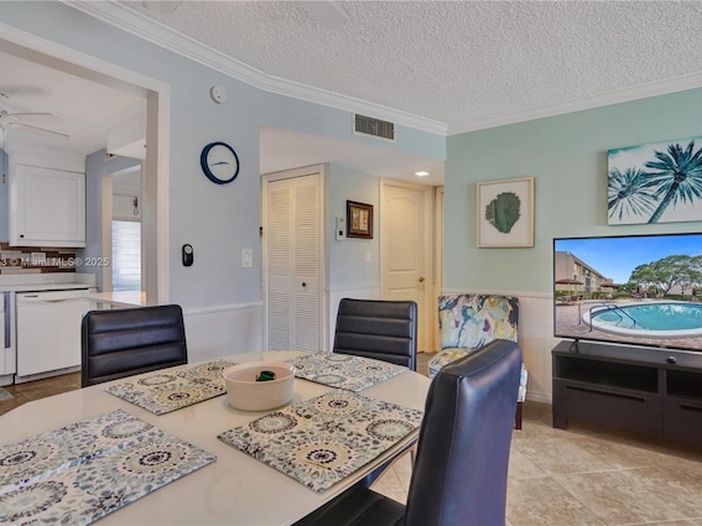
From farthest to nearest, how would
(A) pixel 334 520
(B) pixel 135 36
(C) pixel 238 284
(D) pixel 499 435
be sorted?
1. (C) pixel 238 284
2. (B) pixel 135 36
3. (A) pixel 334 520
4. (D) pixel 499 435

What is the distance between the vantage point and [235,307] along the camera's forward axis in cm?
256

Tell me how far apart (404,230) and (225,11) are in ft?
9.98

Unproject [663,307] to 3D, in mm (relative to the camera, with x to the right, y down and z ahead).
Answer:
(1948, 278, 2508)

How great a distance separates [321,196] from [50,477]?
3206mm

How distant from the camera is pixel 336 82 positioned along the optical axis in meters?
2.73

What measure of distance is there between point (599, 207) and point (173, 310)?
296 centimetres

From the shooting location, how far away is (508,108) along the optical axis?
3.18 metres

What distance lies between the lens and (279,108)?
8.97 feet

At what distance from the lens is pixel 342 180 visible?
3.84 meters

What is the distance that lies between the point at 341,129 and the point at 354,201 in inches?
40.7

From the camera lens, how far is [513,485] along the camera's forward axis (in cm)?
205

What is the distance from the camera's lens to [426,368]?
13.3ft

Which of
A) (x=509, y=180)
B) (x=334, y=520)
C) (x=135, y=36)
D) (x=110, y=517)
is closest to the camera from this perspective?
(x=110, y=517)

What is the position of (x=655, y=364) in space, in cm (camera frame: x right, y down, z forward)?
(179, 60, 236)

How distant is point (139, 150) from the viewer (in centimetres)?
324

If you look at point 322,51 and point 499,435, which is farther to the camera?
point 322,51

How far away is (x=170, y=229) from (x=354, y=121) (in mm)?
1636

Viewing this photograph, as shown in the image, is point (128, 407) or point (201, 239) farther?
point (201, 239)

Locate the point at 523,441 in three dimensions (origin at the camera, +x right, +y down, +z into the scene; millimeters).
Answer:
(1089, 1128, 2532)

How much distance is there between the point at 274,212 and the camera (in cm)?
430

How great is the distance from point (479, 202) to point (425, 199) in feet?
4.50
